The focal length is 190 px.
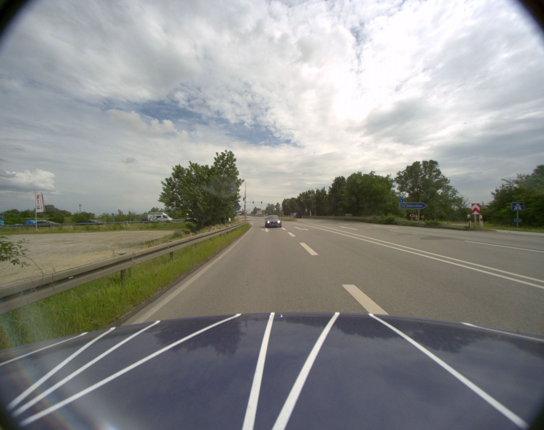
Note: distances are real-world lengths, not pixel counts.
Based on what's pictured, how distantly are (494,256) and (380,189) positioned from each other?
22.3 meters

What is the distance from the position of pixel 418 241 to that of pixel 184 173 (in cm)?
2078

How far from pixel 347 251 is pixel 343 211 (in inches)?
1400

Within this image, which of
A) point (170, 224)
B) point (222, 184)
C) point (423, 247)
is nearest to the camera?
point (423, 247)

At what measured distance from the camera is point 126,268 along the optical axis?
4.01 meters

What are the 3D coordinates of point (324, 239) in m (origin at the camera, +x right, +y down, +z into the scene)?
(3.19, 1.37, 11.89)

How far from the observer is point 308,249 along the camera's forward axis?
8716mm

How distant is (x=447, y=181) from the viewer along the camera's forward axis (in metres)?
50.8

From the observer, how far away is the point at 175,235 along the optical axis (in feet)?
85.8

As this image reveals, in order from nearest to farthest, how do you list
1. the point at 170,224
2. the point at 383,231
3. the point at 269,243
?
the point at 269,243
the point at 383,231
the point at 170,224

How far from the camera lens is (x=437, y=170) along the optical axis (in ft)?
173

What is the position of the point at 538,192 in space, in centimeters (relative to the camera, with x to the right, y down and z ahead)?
(3209, -302, 2306)

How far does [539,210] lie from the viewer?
22.0 m

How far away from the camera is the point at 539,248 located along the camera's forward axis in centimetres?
750

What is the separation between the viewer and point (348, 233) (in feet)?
48.2

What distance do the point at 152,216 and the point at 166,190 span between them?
102ft

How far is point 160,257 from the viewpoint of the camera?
16.8ft

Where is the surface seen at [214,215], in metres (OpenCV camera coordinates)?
(-6.15, -0.18, 20.16)

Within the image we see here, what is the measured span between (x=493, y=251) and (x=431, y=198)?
56013 mm

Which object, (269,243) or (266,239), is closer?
(269,243)

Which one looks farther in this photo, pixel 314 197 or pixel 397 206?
pixel 314 197

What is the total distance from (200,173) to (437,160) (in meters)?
63.4
